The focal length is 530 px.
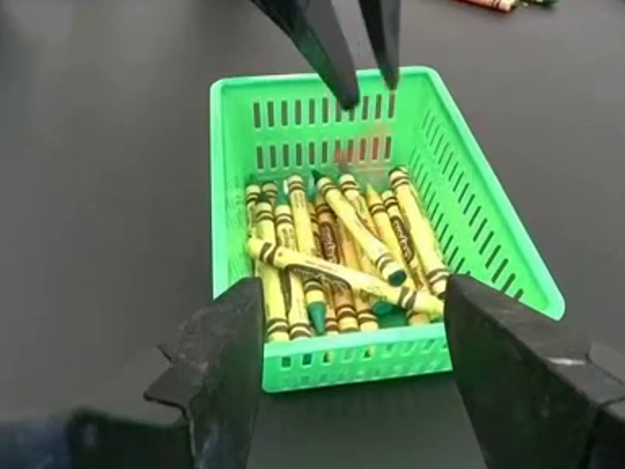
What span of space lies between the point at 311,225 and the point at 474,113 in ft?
0.510

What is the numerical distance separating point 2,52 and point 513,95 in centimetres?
36.6

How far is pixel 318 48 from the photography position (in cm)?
19.1

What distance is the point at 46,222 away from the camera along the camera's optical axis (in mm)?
271

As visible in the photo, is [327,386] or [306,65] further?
[306,65]

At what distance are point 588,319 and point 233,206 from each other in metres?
0.165

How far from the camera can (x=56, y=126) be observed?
324mm

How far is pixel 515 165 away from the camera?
30.7 centimetres

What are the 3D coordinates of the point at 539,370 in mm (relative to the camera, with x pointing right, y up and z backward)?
(30, -18, -70)

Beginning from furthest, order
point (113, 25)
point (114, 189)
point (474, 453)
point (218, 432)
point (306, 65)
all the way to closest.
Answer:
1. point (113, 25)
2. point (306, 65)
3. point (114, 189)
4. point (474, 453)
5. point (218, 432)

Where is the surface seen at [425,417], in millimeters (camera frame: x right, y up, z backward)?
(44, -70, -207)

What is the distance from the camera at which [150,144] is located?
0.315 metres

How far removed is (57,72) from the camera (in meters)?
0.365

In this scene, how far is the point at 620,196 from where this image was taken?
292mm

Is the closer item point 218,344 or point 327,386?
point 218,344

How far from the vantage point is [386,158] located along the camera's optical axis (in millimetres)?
292

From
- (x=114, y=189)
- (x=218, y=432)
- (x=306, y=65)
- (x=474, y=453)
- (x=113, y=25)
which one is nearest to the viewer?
(x=218, y=432)

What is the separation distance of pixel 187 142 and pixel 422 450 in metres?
0.212

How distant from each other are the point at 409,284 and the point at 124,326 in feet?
0.411

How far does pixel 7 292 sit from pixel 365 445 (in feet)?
0.569

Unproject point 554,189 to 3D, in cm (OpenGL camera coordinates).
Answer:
(13.4, 2.5, -29.5)

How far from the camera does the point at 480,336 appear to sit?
0.087 meters

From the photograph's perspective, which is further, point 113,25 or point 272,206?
point 113,25
